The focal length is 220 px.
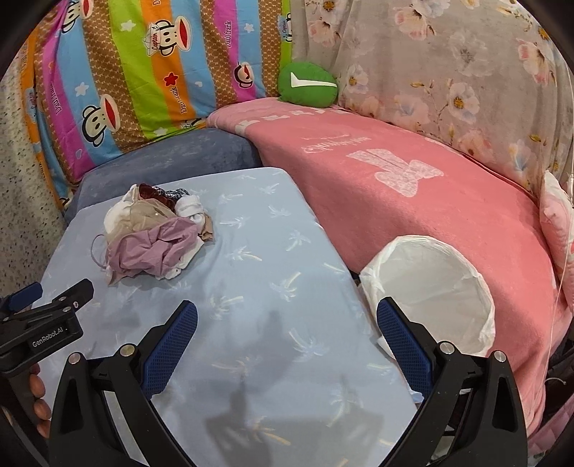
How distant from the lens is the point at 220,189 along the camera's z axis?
0.494 meters

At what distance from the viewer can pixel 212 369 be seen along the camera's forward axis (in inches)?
8.53

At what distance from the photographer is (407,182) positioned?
1.520ft

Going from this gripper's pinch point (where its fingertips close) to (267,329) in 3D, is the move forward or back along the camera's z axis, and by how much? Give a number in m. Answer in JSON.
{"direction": "forward", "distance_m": 0.130}

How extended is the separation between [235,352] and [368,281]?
0.646 ft

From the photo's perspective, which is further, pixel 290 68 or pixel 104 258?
pixel 290 68

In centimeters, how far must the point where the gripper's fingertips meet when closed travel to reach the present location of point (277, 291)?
17.6

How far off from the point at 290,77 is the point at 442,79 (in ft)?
2.691

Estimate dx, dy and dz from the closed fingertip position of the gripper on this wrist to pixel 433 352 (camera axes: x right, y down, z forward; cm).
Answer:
(5.5, 0.6, -6.4)

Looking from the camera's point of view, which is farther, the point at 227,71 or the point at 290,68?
the point at 290,68

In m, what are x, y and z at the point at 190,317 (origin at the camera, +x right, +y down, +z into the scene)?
(-0.050, 0.038, 0.101)

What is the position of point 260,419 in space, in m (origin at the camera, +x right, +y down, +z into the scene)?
(-0.030, 0.188, 0.178)

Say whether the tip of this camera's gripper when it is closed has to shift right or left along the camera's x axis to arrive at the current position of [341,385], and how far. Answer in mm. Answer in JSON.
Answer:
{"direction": "right", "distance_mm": 58}

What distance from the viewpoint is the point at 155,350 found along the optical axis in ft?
0.222

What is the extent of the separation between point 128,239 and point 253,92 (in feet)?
3.665

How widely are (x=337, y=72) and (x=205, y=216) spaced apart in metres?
1.201

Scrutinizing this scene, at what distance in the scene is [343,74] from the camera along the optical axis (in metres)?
0.960

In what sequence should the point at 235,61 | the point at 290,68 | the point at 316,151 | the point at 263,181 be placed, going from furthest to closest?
1. the point at 290,68
2. the point at 235,61
3. the point at 316,151
4. the point at 263,181

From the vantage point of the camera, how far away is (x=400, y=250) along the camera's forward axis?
363 millimetres

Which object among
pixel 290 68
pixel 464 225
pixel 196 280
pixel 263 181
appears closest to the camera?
pixel 196 280

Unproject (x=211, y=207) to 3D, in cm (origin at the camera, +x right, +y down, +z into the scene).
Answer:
(-16.0, -7.0, 44.2)

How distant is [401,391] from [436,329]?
0.272 meters

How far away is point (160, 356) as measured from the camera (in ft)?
0.228

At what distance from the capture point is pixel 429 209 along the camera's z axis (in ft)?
1.287

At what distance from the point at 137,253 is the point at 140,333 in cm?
11.1

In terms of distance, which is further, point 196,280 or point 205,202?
point 205,202

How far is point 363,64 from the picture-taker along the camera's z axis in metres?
0.817
